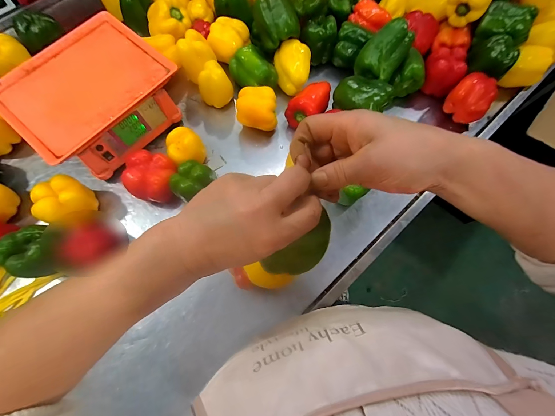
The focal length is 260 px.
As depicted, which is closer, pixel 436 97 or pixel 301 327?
pixel 301 327

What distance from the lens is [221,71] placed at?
0.553 metres

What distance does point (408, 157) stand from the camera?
0.673ft

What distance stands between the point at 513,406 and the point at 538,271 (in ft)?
0.482

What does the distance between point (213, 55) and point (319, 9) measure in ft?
0.859

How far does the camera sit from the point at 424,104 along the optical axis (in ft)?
2.160

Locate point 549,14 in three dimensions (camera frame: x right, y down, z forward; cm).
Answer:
(65.1, -46.5, 65.1)

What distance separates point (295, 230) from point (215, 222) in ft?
0.203

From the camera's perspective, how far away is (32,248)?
0.422m

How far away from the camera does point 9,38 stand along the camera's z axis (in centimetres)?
56.8

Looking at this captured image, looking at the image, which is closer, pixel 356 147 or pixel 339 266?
pixel 356 147

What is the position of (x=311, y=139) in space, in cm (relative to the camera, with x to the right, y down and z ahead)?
(3.0, -6.1, 23.2)

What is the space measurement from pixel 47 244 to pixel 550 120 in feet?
4.886

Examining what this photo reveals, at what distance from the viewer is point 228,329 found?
490mm

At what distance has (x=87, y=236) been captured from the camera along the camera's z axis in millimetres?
482

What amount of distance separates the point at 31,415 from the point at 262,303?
34.8cm

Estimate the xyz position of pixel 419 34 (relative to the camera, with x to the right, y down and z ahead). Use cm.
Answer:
(33.8, -41.4, 63.5)

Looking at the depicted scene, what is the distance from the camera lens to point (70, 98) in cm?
48.7

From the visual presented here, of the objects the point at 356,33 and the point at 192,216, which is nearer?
the point at 192,216

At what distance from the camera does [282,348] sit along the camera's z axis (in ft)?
0.820

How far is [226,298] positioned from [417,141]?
16.86 inches

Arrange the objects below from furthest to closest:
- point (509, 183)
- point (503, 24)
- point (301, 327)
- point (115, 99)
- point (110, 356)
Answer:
point (503, 24), point (115, 99), point (110, 356), point (301, 327), point (509, 183)

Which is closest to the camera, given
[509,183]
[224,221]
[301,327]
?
[224,221]
